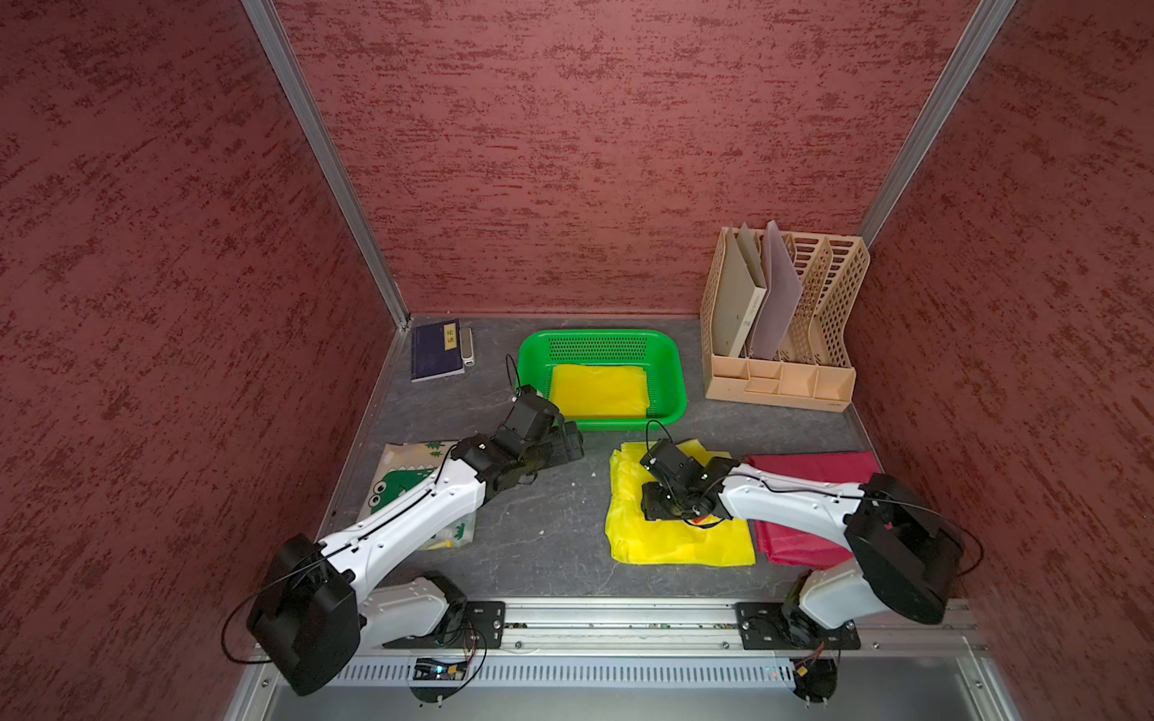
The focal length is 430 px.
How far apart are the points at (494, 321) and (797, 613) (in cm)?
95.1
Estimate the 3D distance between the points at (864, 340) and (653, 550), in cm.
72.9
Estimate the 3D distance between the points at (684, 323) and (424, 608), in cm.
90.8
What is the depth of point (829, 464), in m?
0.91
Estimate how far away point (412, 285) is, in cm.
118.3
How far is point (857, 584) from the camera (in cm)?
51.9
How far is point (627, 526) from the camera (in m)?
0.85
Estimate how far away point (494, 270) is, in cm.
114.3
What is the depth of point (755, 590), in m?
0.80
